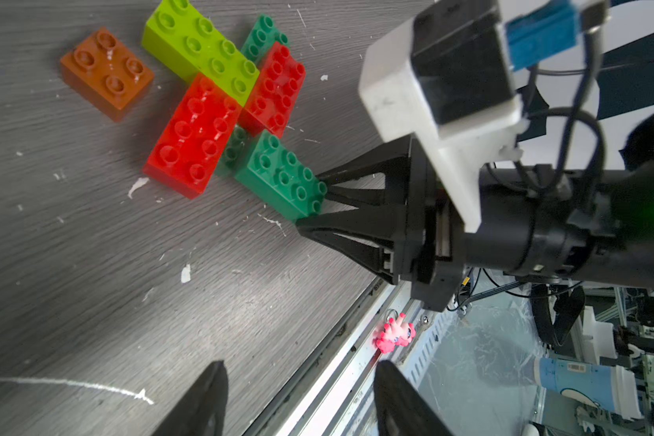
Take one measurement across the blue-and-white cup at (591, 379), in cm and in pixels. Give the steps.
Physical size ≈ 7.9 cm
Edge pixels: (583, 402), (597, 365)
Size in the image = √((597 − 583)² + (402 − 365)²) = 40 px
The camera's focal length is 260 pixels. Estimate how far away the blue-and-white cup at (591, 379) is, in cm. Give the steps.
Depth = focal length × physical size / size in the image = 260 × 7.9 / 40 = 51.4 cm
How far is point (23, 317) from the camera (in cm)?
12.9
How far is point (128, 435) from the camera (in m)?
0.149
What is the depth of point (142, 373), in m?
0.157
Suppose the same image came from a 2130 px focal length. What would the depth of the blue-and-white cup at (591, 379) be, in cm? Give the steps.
Depth = focal length × physical size / size in the image = 2130 × 7.9 / 40 = 420.7 cm
